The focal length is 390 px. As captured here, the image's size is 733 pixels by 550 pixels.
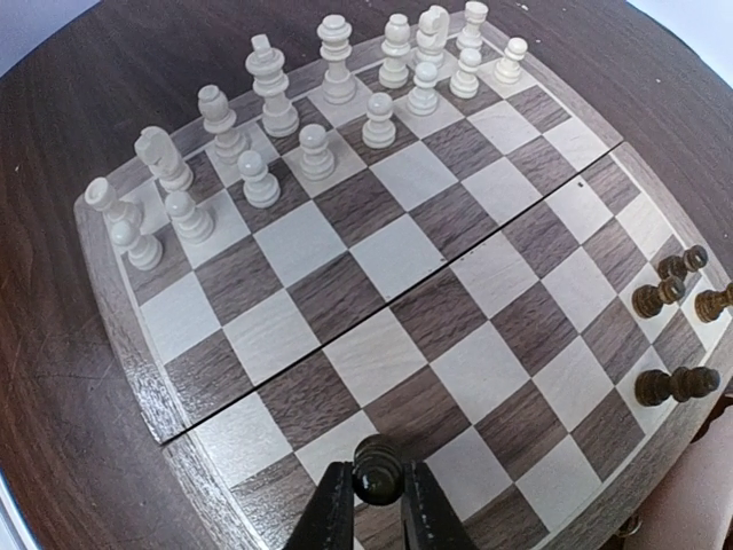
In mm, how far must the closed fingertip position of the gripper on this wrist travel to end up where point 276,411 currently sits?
59

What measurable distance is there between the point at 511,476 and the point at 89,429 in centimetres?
20.0

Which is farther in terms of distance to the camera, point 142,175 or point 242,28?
point 242,28

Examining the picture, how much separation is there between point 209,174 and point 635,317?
21.5 centimetres

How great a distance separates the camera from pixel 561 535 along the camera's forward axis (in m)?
0.120

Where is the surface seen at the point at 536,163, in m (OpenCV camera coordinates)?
(0.083, -0.055, 0.180)

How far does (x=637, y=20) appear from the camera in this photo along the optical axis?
0.294 metres

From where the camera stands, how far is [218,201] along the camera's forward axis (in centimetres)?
16.9

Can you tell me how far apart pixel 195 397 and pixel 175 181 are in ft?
0.322

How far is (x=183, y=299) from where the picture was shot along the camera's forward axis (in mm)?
152

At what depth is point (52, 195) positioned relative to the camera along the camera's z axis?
200 mm

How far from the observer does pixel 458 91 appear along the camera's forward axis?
19.1 cm

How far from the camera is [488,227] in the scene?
16.6cm

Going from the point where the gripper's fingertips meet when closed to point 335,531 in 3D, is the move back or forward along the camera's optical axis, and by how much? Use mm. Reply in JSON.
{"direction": "back", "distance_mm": 28}

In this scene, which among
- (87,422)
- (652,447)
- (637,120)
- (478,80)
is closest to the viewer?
(652,447)

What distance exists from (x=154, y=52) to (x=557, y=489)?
1.271 feet

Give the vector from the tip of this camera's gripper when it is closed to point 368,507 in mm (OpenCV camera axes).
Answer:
(-3, 32, 34)

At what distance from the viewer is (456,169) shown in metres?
0.177

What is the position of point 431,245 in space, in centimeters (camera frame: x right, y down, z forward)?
(2.5, -1.1, 16.2)

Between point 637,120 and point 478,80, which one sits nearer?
point 478,80

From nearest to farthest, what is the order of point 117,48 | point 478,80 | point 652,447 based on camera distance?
point 652,447
point 478,80
point 117,48

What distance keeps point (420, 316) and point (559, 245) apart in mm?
74

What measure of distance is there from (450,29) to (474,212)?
0.471ft

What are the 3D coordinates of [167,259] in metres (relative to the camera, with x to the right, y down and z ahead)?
(-0.092, -0.006, 0.158)

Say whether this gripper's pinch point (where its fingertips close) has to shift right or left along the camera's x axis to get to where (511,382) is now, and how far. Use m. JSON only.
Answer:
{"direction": "right", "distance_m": 0.053}

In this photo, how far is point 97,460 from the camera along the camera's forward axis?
146 millimetres

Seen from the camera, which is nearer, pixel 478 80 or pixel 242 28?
pixel 478 80
